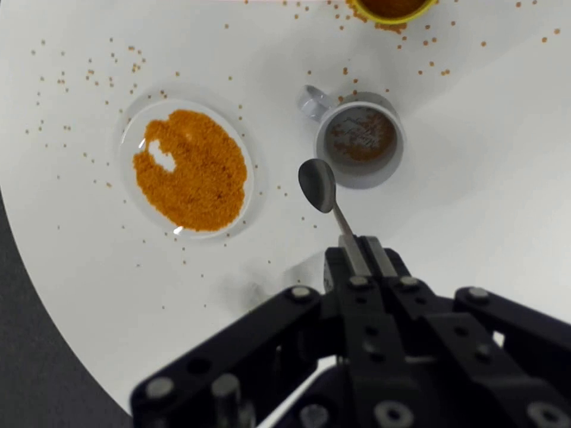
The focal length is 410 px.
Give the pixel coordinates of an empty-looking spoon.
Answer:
(321,189)

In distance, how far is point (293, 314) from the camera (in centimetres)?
11.0

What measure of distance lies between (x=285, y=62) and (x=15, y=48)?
14.38 inches

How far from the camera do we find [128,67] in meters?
0.511

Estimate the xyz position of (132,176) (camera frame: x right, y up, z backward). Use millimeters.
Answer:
(-210, 51, -558)

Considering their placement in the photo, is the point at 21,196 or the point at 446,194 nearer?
the point at 446,194

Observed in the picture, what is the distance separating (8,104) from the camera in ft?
1.861

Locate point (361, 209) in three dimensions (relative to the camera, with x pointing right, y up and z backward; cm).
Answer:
(9.7, 0.6, -51.9)

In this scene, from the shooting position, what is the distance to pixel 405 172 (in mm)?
489

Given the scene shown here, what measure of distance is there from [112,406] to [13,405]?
0.609 m

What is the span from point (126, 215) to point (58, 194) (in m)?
0.113

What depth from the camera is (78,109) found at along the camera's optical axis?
54.8 centimetres

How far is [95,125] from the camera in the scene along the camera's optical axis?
552 millimetres

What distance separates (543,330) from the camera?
0.104 metres

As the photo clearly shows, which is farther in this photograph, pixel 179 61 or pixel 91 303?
pixel 91 303

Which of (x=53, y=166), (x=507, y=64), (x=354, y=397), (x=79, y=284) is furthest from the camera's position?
(x=79, y=284)

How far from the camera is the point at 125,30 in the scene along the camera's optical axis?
49.4 cm

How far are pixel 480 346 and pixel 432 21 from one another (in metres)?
0.419
